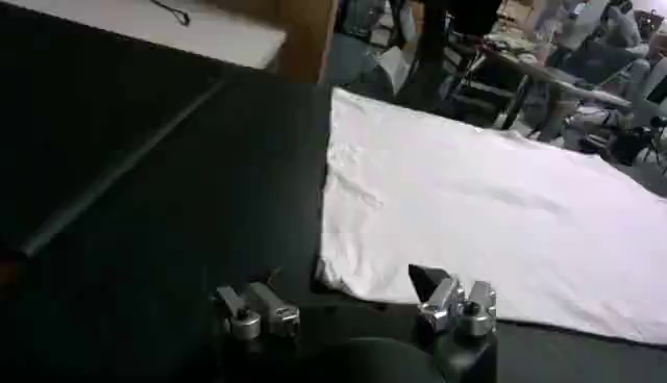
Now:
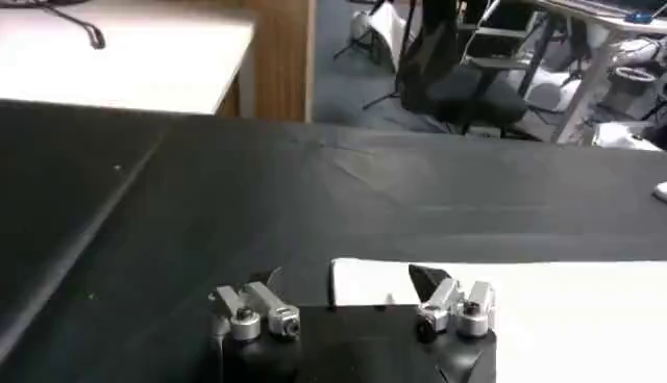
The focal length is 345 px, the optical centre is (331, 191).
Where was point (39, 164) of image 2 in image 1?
[169, 69]
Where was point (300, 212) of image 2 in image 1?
[309, 115]
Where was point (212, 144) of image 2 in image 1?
[261, 81]
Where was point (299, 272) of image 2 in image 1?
[306, 131]
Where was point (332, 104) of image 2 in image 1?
hidden
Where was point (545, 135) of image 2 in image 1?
hidden
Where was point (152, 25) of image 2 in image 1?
[215, 19]
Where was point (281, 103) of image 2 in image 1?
hidden
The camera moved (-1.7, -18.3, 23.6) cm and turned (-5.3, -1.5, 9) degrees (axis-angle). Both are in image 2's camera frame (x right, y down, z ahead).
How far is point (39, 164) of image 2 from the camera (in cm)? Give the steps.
Match in image 1: (169, 69)
Lens distortion: small
With the camera's turn undone = (169, 69) rotated by (5.3, 1.5, -9) degrees = (155, 61)
Parallax in x = 155 - 39 = 116 px
Pixels from centre = 155 - 331 = -176 px
Depth = (focal length · move right - pixels from centre · move ahead) / parallax = (345 · (-1.7) - (-176) · 23.6) / 116 = (-586.5 - (-4153.6)) / 116 = 3567.1 / 116 = 30.8 cm
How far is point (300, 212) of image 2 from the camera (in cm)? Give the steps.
Match in image 1: (309, 115)
Lens distortion: small
With the camera's turn undone = (309, 115) rotated by (5.3, 1.5, -9) degrees = (303, 85)
Parallax in y = 85 - 212 = -127 px
Pixels from centre = 85 - 191 = -106 px
Depth = (focal length · move down - pixels from centre · move ahead) / parallax = (345 · (-18.3) - (-106) · 23.6) / (-127) = (-6313.5 - (-2501.6)) / (-127) = -3811.9 / (-127) = 30.0 cm
